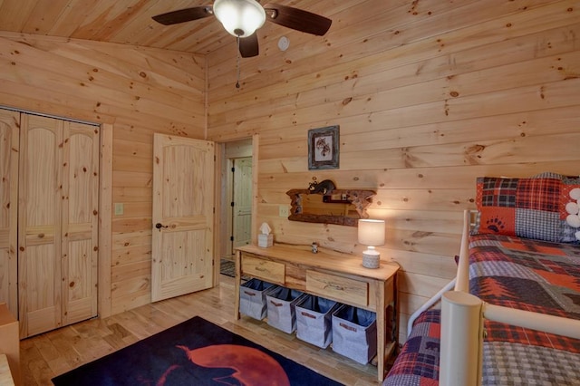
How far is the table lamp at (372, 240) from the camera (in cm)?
226.6
